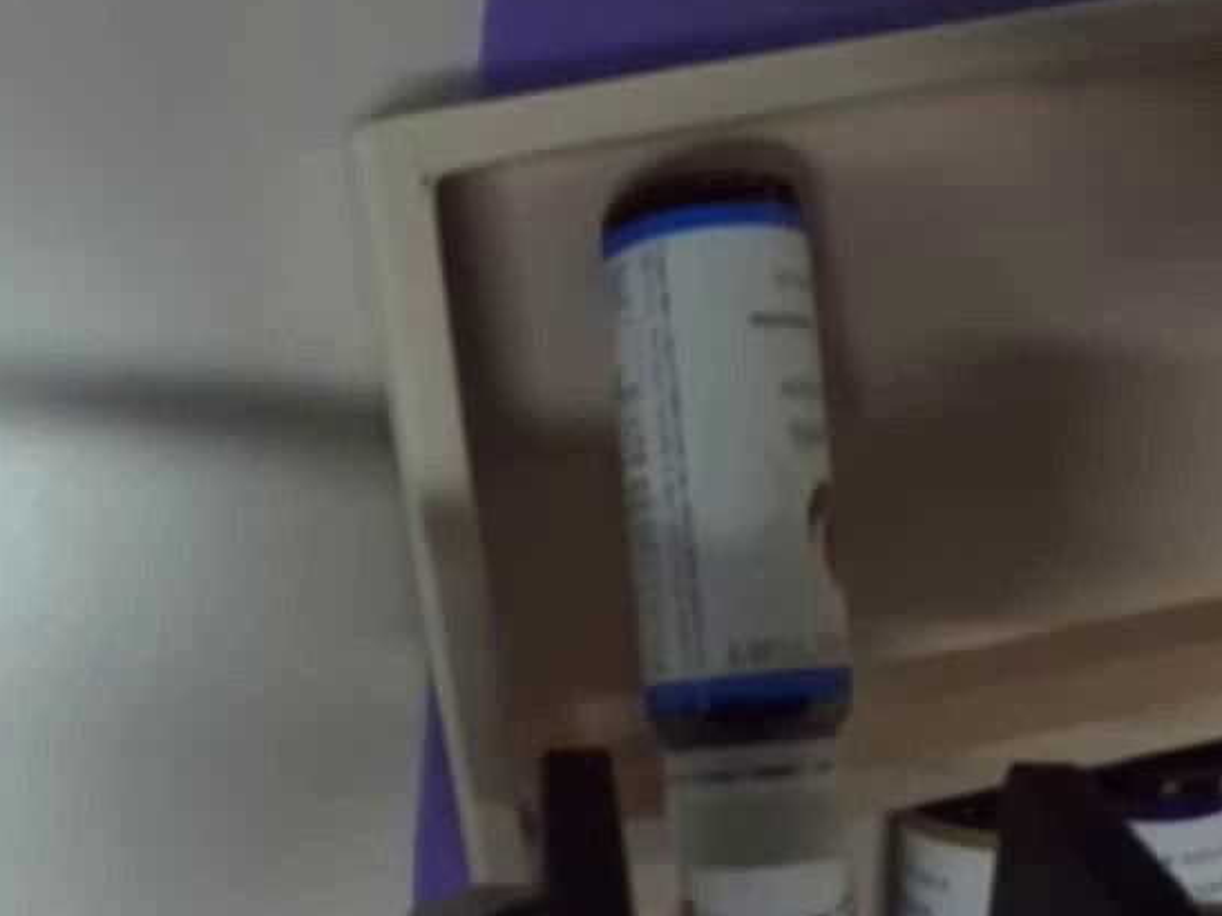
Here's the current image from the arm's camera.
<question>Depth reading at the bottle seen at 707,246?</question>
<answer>19.6 centimetres.</answer>
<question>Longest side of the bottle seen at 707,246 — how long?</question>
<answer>6.9 centimetres.</answer>
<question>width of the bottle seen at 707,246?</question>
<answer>2.5 centimetres.</answer>
